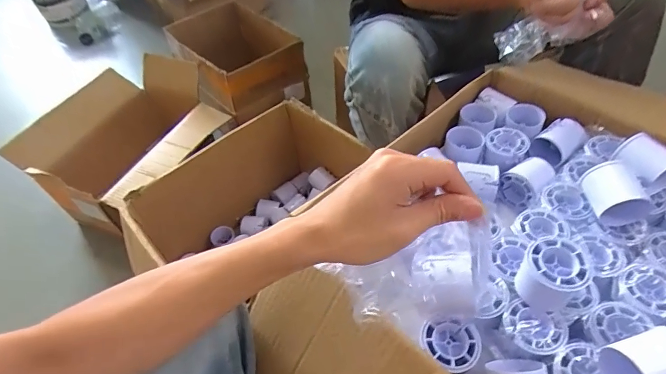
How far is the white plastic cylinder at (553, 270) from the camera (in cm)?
37.5
